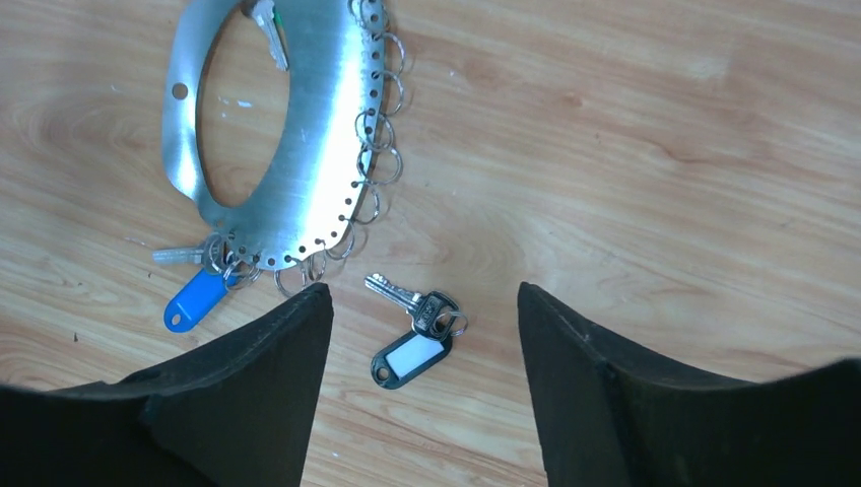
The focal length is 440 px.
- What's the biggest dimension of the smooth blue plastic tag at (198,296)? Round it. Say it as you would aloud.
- four centimetres
